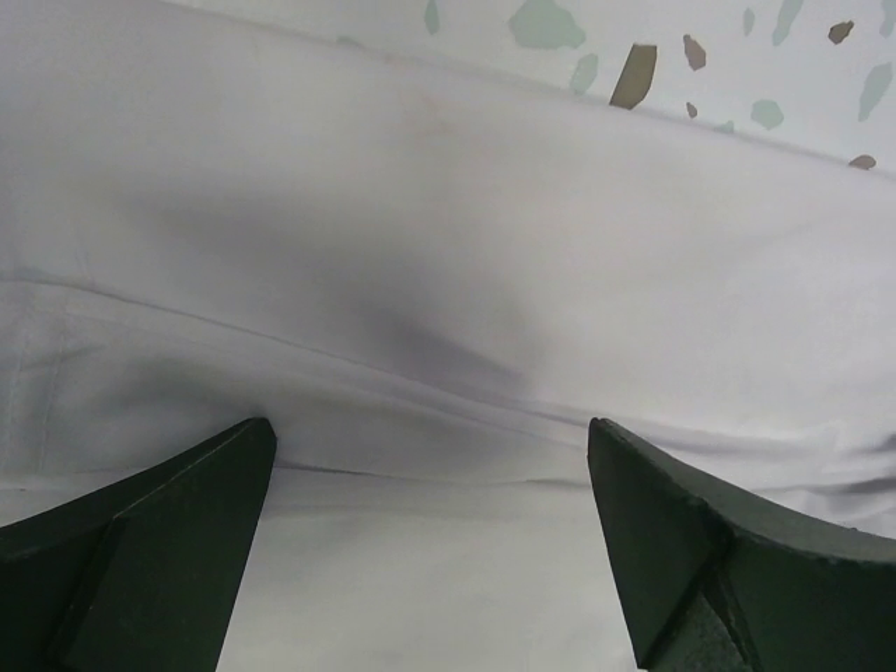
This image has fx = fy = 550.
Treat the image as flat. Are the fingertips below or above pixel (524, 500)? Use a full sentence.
The fingertips appear above pixel (524, 500) in the image.
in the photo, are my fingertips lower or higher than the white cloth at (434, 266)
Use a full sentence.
In the photo, the fingertips appear lower than the white cloth at (434, 266).
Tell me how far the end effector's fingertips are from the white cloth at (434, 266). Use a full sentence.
The white cloth is located 4.5 centimeters from the end effector's fingertips.
